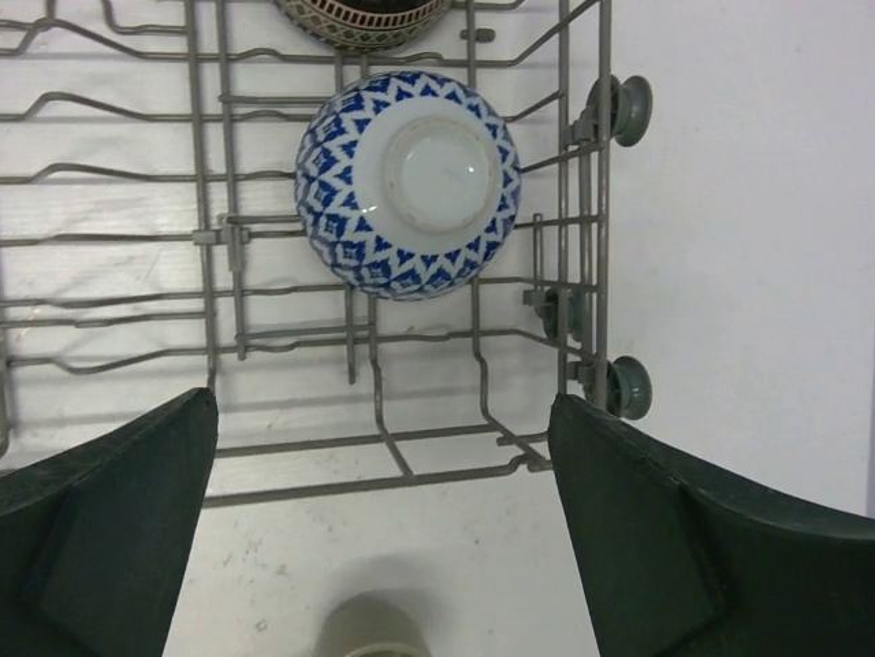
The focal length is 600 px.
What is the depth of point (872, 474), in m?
0.402
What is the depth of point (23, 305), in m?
0.285
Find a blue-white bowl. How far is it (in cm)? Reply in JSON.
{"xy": [408, 185], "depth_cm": 25.5}
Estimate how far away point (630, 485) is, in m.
0.098
